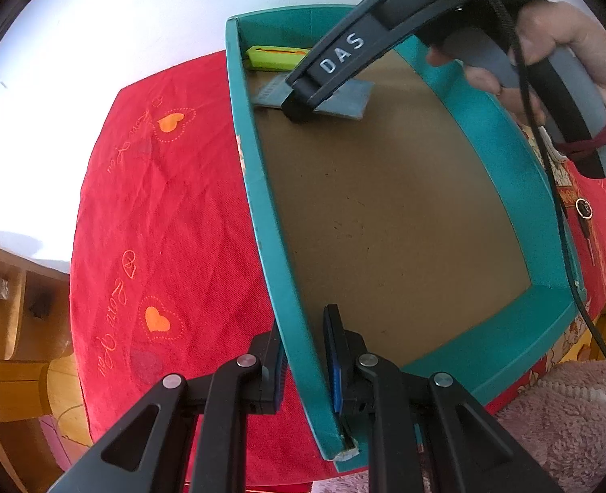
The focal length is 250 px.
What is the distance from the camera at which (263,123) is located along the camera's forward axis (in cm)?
16.7

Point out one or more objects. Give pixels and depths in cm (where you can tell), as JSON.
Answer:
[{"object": "red tablecloth", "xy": [159, 219], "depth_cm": 14.9}, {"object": "case", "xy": [276, 57], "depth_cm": 17.2}, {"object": "pink rug", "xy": [542, 422]}, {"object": "teal box", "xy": [502, 127]}, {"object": "key", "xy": [584, 212]}, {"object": "card", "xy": [340, 98], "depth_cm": 15.1}]

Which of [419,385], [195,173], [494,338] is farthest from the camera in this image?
[195,173]

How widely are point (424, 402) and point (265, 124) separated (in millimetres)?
188

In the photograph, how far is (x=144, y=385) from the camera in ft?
0.388

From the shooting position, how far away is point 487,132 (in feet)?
0.459

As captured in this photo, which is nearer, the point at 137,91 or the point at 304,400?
the point at 304,400

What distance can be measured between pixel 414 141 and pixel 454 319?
131mm

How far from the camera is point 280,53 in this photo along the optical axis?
0.172 meters

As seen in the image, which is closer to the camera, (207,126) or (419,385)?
(419,385)

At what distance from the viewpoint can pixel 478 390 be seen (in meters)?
0.077

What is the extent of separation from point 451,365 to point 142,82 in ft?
1.291

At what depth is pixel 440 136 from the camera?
16.6cm

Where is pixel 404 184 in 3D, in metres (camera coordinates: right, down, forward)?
(0.068, -0.042, 0.152)

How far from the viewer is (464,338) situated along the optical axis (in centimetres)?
11.9

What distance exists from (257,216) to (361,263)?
7.2 cm

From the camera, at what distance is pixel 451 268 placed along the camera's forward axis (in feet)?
0.449

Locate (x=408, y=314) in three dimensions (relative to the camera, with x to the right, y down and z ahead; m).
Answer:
(0.061, 0.039, 0.130)
